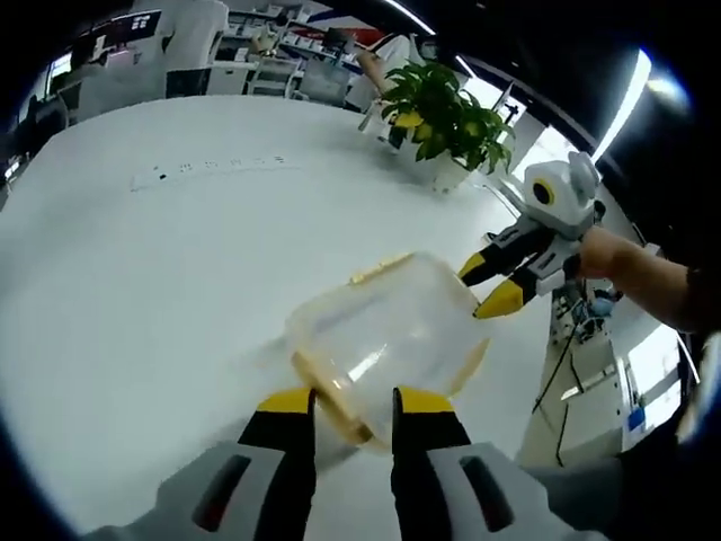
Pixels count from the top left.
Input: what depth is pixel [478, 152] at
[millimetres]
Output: About 483 mm.
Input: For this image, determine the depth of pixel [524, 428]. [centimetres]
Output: Close to 23.4 cm.
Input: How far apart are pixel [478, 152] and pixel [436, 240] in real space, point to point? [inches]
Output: approx 11.7 in
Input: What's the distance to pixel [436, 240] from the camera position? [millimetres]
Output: Approximately 425 mm.
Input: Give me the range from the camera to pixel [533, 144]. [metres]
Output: Looks like 3.453 m.
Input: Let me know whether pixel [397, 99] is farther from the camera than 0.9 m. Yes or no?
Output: no
